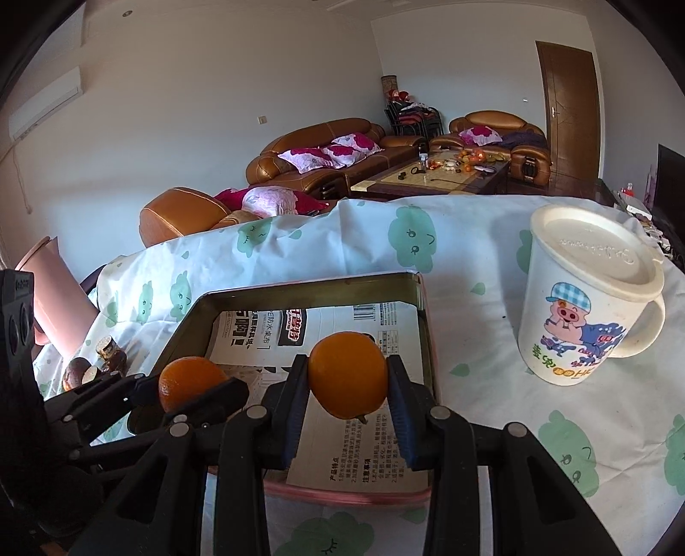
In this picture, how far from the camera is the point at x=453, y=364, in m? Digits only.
0.171
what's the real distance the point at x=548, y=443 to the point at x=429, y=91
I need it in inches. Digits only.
180.7
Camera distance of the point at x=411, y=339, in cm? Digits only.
19.4
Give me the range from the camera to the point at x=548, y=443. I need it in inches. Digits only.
4.1
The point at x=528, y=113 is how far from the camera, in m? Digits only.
2.354
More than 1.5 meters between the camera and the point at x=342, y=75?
Yes.
